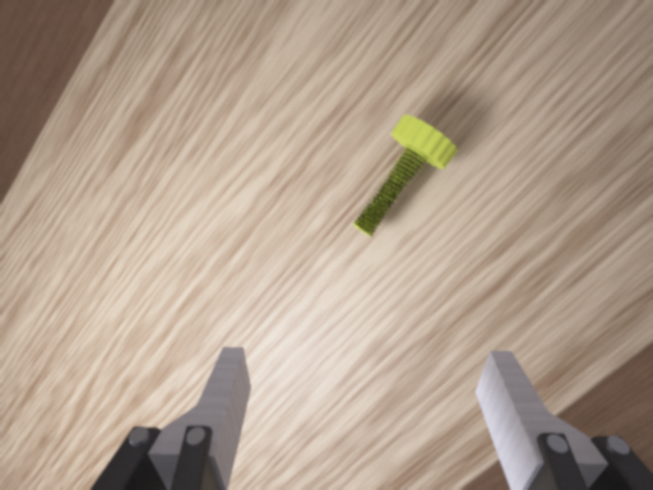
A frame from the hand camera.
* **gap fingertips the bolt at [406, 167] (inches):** 7.1
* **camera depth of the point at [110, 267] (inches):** 16.9
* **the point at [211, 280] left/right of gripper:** left
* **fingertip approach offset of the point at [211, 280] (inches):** 8.1
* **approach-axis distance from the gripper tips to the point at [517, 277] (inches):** 5.2
